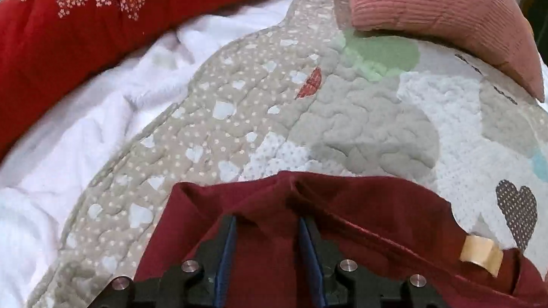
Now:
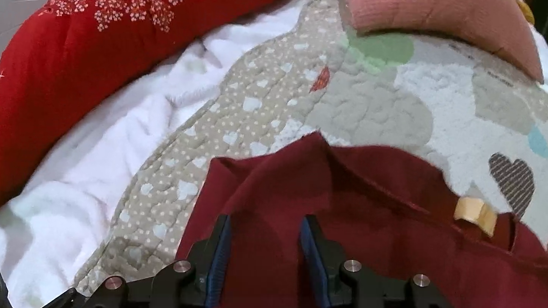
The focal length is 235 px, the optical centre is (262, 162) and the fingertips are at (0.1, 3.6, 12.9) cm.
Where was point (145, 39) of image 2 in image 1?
[110, 28]
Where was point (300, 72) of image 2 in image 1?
[286, 74]
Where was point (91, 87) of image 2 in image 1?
[49, 81]
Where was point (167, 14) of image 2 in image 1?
[136, 0]
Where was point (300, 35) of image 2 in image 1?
[288, 30]
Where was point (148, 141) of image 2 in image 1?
[100, 150]
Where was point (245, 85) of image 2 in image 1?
[217, 85]
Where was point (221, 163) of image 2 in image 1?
[182, 191]
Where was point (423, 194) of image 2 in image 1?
[428, 232]
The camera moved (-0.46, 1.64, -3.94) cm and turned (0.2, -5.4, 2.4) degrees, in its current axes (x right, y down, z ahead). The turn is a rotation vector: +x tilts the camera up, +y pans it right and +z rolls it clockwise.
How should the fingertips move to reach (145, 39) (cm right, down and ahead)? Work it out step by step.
Same point in image 1: (110, 28)
Lens distortion: too large to triangulate
Depth by eye ~ 22.8 cm
Right of the camera ~ -14.0 cm
Down from the camera ~ -14.8 cm
From the fingertips = (right, down, depth) - fingertips = (-14.0, -14.8, 22.8) - (0.1, 3.6, 12.9) = (-14.1, -18.4, 9.9) cm
Between the fingers? no
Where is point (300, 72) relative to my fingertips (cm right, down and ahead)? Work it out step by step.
Same point in image 1: (286, 74)
Lens distortion: small
Corrected for the turn = (286, 74) rotated by (-0.2, 5.4, -2.4) degrees = (305, 72)
Parallax in x = 305 - 300 = 5 px, too small to triangulate
Depth by eye ~ 22.0 cm
Right of the camera ~ 3.9 cm
Down from the camera ~ -9.0 cm
From the fingertips = (right, down, depth) - fingertips = (3.9, -9.0, 22.0) - (0.1, 3.6, 12.9) = (3.8, -12.6, 9.1) cm
Between the fingers? no
